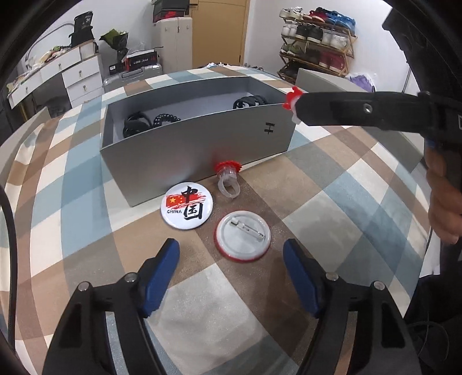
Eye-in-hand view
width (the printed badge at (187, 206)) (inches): 1.7
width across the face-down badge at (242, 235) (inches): 1.7
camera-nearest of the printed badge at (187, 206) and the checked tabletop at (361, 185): printed badge
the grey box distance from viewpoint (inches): 5.4
